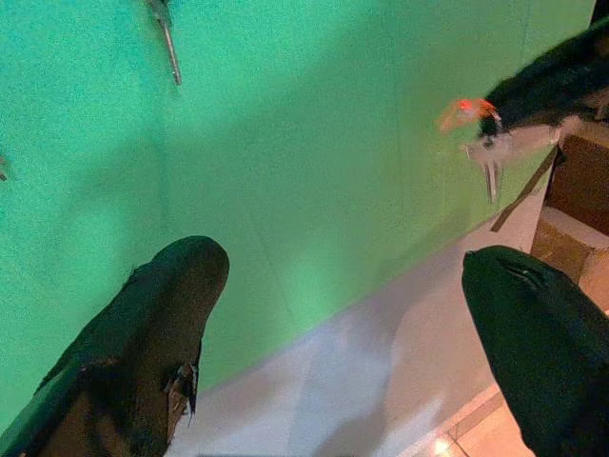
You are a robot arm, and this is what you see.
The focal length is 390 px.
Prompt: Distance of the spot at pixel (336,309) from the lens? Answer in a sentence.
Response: The camera is 342 millimeters from the spot at pixel (336,309).

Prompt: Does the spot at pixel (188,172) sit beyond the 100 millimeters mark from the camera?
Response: yes

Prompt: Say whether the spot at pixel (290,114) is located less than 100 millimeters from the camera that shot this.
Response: no

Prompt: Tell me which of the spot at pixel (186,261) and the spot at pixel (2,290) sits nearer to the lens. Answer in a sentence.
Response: The spot at pixel (186,261) is the nearer one.

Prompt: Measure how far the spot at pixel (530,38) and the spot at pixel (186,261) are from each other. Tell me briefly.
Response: 309 millimeters or so.

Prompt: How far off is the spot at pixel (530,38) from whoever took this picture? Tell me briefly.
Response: About 280 millimeters.

